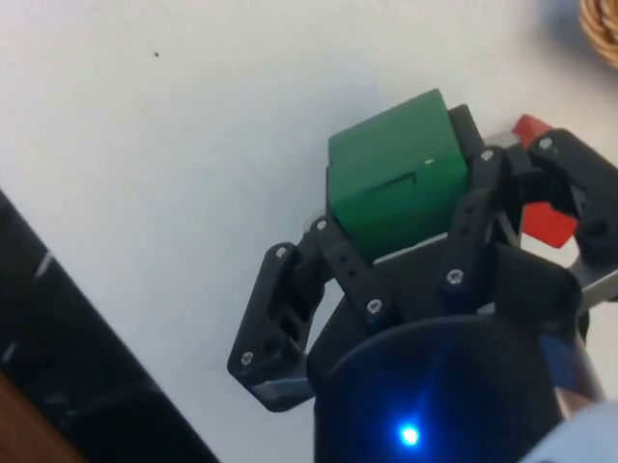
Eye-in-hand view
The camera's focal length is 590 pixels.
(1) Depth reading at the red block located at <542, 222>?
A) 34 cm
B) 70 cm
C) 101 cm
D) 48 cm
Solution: A
